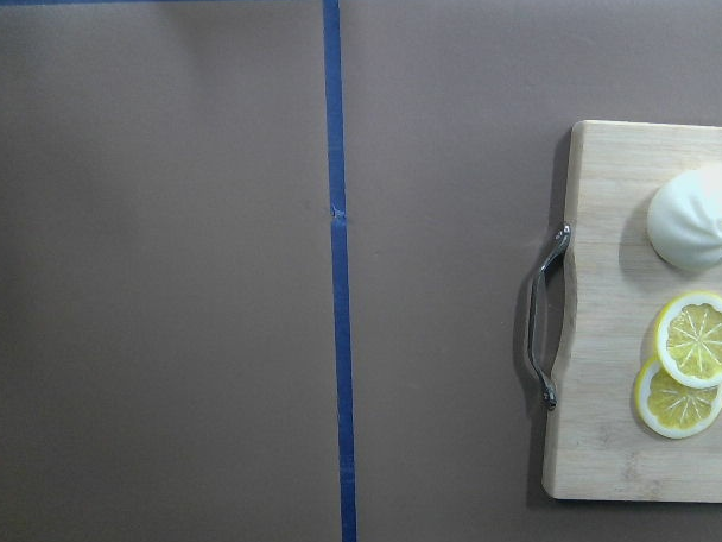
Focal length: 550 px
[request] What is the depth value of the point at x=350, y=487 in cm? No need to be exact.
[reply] 36
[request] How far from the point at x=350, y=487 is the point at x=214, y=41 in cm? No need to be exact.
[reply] 29
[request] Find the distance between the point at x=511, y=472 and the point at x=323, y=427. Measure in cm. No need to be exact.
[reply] 13
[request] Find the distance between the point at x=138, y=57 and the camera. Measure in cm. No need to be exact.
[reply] 33
